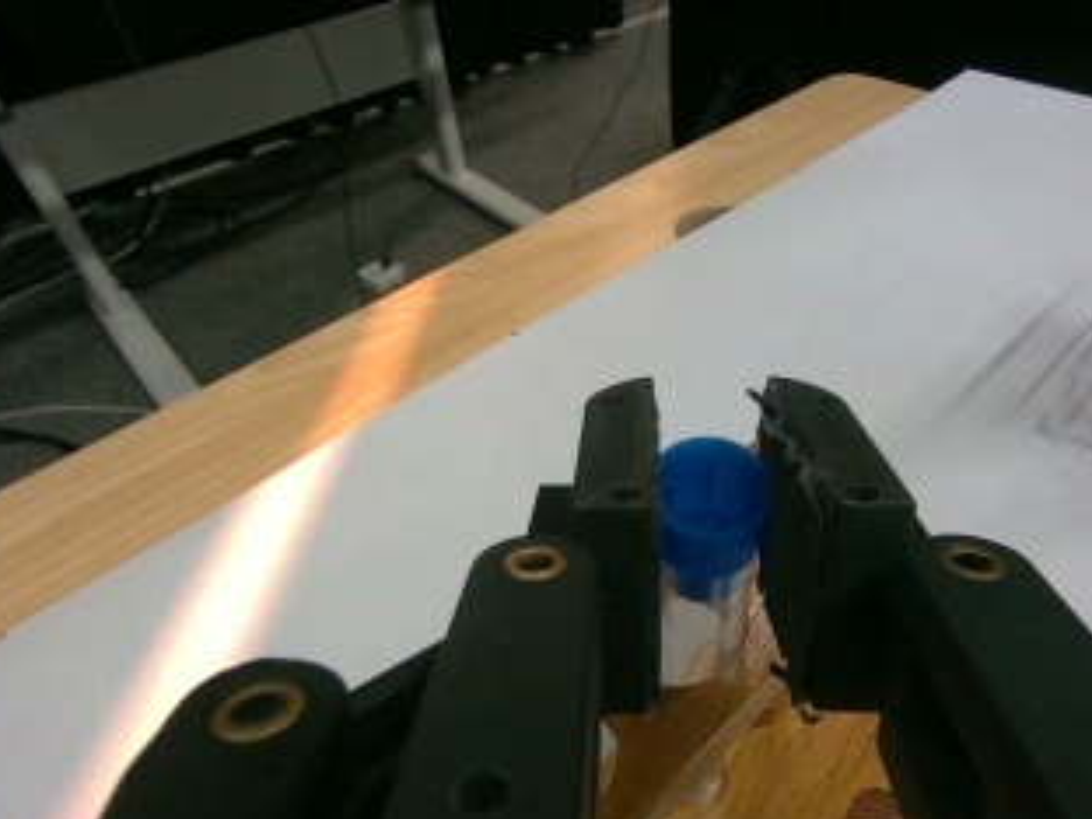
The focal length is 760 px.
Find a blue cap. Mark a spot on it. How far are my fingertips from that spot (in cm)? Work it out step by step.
Where the fingertips would meet: pixel (701, 472), depth ≈ 11.4 cm
Blue cap: pixel (712, 474), depth ≈ 8.9 cm
Ahead = object depth − fingertip depth = 8.9 − 11.4 = -2.5 cm
Right of the fingertips ≈ -0.1 cm
Down from the fingertips ≈ -0.1 cm
Total distance = √(ahead² + right² + down²) = √((-2.5)² + (-0.1)² + (-0.1)²) = 2.5 cm
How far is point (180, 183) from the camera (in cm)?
178.4
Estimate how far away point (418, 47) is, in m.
1.510
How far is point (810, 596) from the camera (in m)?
0.076
